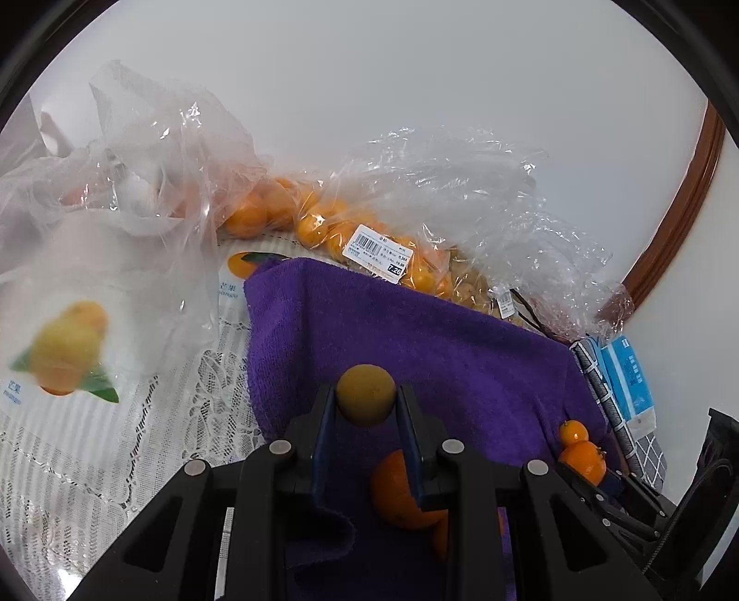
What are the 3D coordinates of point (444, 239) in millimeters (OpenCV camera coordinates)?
(88, -90, 298)

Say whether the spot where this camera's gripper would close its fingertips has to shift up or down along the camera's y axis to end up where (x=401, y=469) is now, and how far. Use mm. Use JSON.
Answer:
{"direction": "down", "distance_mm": 30}

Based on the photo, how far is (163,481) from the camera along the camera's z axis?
87 millimetres

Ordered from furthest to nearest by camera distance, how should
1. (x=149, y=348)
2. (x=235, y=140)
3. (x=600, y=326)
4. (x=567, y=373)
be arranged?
(x=600, y=326)
(x=567, y=373)
(x=235, y=140)
(x=149, y=348)

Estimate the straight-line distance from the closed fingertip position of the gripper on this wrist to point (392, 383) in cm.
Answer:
1.9

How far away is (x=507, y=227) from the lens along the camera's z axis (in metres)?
0.32

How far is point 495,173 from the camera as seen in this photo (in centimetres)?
29.5

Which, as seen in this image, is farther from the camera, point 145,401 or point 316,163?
point 316,163

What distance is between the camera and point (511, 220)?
31.6 cm

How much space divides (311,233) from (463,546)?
25.0 cm

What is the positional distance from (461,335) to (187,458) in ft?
0.70

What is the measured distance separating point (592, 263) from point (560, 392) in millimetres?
195

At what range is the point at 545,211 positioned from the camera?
0.32 metres

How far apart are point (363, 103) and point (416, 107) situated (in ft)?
0.20

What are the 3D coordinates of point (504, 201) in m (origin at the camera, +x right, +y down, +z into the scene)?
(0.178, -0.153, 0.309)

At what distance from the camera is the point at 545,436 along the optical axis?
0.671ft

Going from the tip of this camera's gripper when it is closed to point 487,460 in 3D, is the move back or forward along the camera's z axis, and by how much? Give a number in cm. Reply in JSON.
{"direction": "back", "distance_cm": 6.2}

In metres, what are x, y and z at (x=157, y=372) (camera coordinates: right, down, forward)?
(-0.110, 0.028, 0.119)

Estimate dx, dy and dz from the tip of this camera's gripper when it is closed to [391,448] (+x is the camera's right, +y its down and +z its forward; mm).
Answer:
(15, 36, 16)

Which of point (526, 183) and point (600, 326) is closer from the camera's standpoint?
point (526, 183)

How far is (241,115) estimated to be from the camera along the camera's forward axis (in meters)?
0.23

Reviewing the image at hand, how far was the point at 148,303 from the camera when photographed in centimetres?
14.0

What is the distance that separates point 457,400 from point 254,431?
140 mm

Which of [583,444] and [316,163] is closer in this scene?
[583,444]

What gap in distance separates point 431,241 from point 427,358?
132 mm

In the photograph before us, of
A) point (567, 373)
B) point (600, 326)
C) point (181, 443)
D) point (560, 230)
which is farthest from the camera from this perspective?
point (600, 326)

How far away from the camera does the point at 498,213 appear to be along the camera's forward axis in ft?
1.02
